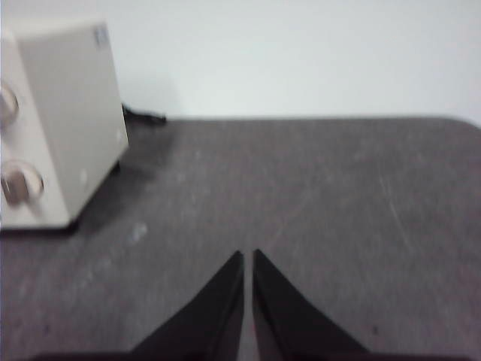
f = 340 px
### Give the pixel coordinates of an oven.
52,128

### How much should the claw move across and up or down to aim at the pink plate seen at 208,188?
no pink plate visible

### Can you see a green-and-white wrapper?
no

